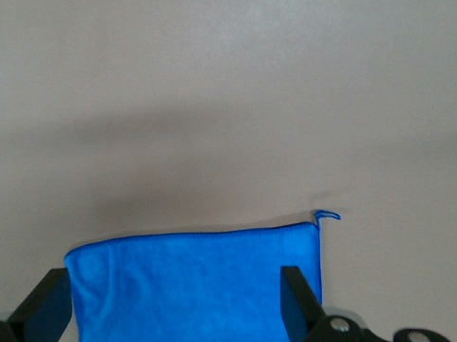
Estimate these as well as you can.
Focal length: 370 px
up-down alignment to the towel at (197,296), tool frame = down: 150 millimeters
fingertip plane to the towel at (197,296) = 246 millimeters
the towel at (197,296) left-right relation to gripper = right
